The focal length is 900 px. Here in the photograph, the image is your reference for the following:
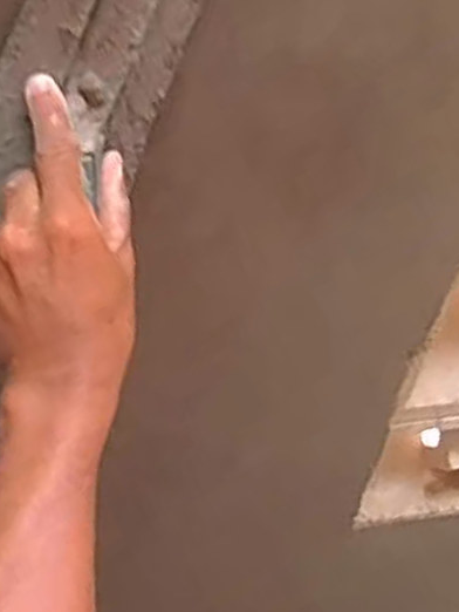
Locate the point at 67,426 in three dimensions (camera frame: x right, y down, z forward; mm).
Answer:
(-74, 55, 402)

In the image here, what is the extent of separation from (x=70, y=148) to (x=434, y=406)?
0.446 meters

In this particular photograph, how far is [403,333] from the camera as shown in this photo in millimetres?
683

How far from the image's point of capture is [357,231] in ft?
1.984

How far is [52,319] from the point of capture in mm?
406

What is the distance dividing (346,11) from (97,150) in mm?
139

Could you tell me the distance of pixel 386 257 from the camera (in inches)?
24.74

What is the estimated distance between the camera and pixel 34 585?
1.193 ft

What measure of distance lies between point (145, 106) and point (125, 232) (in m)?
0.068

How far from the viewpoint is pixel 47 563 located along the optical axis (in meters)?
0.371

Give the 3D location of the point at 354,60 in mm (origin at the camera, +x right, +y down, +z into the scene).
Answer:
(63, -125, 488)

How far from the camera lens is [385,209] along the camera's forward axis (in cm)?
58.7

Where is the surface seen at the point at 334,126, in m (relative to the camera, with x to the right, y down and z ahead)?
(0.057, -0.099, 0.522)

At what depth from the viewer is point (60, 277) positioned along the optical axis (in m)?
0.402

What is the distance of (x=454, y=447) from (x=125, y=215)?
1.724 feet

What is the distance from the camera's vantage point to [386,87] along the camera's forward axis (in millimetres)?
505
